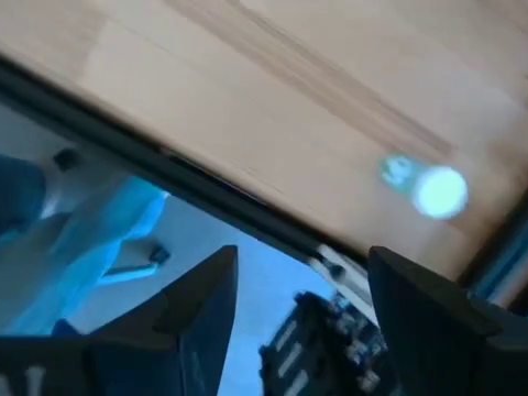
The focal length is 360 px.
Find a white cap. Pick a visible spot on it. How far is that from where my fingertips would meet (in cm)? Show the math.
Where the fingertips would meet: at (310, 260), depth ≈ 10.9 cm
White cap: at (440, 193), depth ≈ 18.6 cm
Forward = object depth − fingertip depth = 18.6 − 10.9 = 7.7 cm
Right of the fingertips ≈ 7.5 cm
Down from the fingertips ≈ -2.2 cm
Total distance = √(forward² + right² + down²) = √(7.7² + 7.5² + (-2.2)²) = 11.0 cm
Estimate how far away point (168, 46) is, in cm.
21.4
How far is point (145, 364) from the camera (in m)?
0.04
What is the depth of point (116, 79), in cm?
21.7
